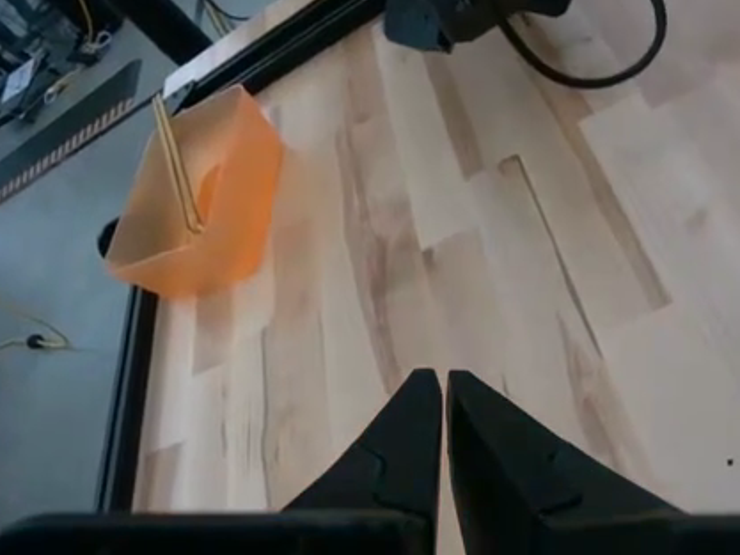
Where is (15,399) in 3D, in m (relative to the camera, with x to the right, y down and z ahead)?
(-1.427, 0.494, 2.332)

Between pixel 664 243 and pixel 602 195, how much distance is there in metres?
0.053

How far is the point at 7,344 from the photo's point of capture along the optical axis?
102.15 inches

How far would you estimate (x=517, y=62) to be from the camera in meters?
0.455

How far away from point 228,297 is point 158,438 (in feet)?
0.420

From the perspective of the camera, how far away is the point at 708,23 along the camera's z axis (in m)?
0.373

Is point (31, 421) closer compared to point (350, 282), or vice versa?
point (350, 282)

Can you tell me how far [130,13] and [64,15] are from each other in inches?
103.90

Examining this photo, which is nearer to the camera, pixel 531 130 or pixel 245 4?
pixel 531 130

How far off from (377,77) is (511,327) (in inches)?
12.31

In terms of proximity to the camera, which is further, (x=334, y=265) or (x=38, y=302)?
(x=38, y=302)

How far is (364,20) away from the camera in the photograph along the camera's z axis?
0.609 m

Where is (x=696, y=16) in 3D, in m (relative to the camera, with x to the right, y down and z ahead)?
(0.221, -0.176, 0.382)

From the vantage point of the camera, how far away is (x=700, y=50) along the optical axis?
1.203 ft

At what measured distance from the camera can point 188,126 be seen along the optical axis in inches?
23.21

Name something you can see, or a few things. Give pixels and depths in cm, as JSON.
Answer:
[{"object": "orange bin", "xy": [194, 197], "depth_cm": 57.4}]

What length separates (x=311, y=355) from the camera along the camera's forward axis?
0.417 meters

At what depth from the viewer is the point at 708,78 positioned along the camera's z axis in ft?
1.157
